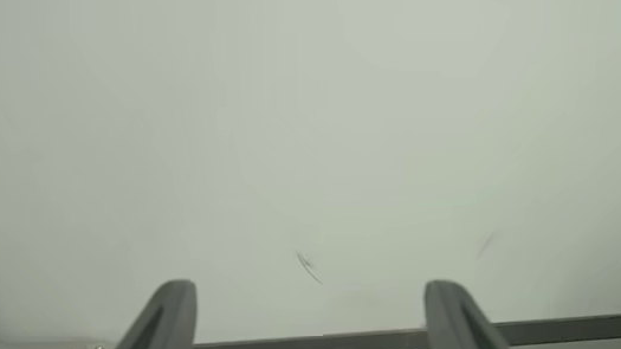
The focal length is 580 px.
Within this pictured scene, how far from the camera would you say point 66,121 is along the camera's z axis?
0.758 meters

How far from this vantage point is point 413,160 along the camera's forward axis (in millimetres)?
804

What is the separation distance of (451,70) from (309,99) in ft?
0.614

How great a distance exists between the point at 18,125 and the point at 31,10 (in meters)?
0.146

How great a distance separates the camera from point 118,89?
0.749 metres

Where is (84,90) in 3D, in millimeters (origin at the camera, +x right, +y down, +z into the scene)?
(-284, -104, 746)

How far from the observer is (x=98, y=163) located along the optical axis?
780 mm

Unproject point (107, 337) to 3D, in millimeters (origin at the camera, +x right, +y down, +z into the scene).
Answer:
(-316, 253, 869)

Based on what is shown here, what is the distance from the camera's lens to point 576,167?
82.3 cm

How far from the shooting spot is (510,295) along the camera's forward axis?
902mm

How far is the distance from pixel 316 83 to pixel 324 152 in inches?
3.64

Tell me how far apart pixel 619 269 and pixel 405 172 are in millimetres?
405

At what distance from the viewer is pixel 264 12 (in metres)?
0.727

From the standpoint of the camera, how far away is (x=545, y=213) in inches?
33.40

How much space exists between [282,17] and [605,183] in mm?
520

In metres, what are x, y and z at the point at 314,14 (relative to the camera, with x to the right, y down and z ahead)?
(0.005, -0.192, 0.731)

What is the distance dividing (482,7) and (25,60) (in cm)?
56.5

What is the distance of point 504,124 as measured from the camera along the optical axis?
794 mm
